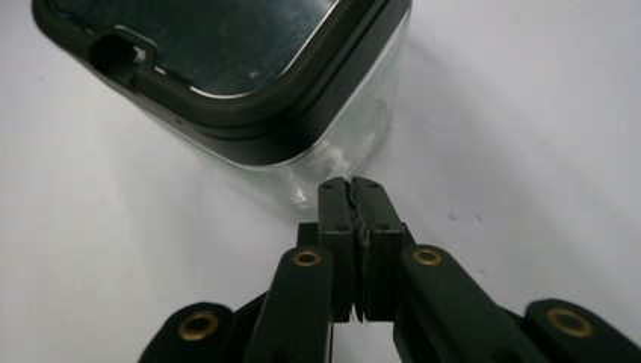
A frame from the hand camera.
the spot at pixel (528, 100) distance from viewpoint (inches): 5.6
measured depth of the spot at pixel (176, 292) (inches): 5.3
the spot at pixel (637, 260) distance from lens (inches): 4.6
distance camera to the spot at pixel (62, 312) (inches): 5.4
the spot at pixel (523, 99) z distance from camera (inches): 5.6
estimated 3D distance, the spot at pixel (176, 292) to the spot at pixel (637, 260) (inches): 6.9
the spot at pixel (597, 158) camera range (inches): 5.2
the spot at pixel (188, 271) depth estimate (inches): 5.4
